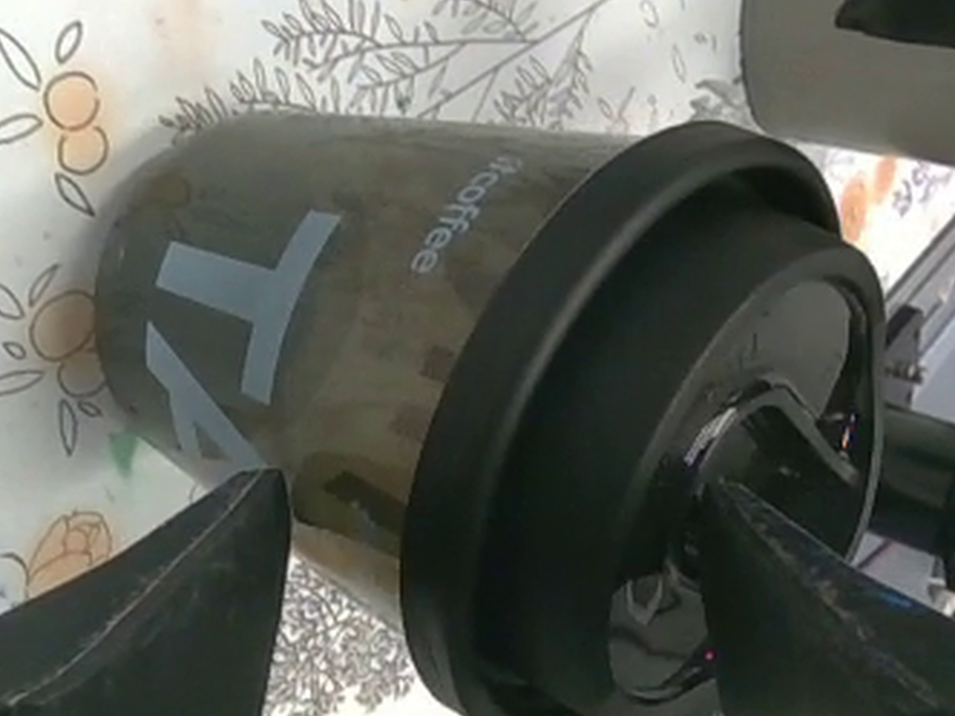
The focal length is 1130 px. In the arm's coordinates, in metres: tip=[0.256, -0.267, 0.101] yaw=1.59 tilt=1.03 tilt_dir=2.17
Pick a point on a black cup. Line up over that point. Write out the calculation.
Black cup: at (499, 340)
Where the gripper would land: (487, 503)
Offset right in the image ≈ -0.007 m
Offset up in the image ≈ 0.027 m
Image right, in the arm's axes = (cos(yaw), sin(yaw)) = (cos(1.59), sin(1.59)) = (-0.019, 1.000)
Image up, in the arm's axes = (-sin(yaw), cos(yaw)) = (-1.000, -0.019)
Move = offset right · image right + offset up · image up = -0.007 · (-0.019, 1.000) + 0.027 · (-1.000, -0.019) = (-0.027, -0.008) m
Target = tip + move = (0.256, -0.267) + (-0.027, -0.008) = (0.229, -0.275) m
Distance to move = √((-0.027)² + (-0.008)²) = 0.028 m
Lined up already (within 0.02 m)? 0.028 ≥ 0.02, so no
